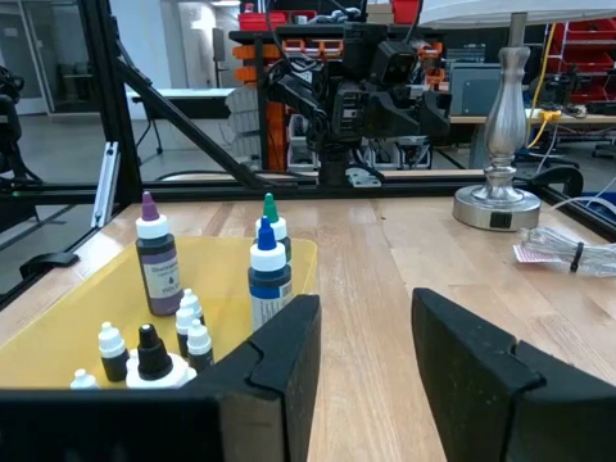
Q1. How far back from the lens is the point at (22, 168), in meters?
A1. 0.78 meters

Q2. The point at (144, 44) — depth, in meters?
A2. 4.57 meters

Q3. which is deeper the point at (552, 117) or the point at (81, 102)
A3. the point at (81, 102)

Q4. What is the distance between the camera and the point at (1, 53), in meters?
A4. 4.61 meters

